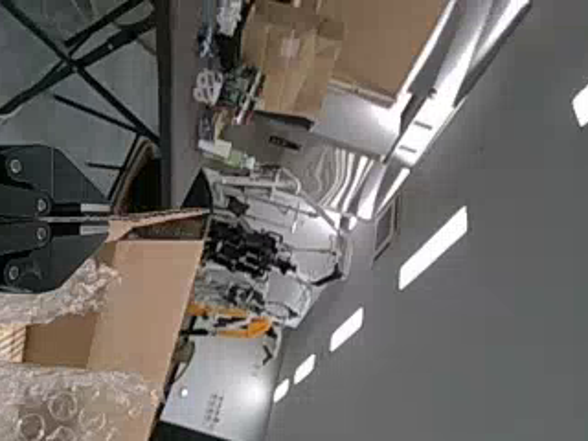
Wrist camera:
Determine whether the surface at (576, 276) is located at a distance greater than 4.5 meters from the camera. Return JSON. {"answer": false}
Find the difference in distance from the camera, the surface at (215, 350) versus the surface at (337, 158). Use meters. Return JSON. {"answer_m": 5.38}
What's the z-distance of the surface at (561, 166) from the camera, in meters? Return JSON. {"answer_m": 2.63}
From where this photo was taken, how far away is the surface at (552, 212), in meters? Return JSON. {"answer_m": 2.57}
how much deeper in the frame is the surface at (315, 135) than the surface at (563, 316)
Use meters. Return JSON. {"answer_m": 2.33}
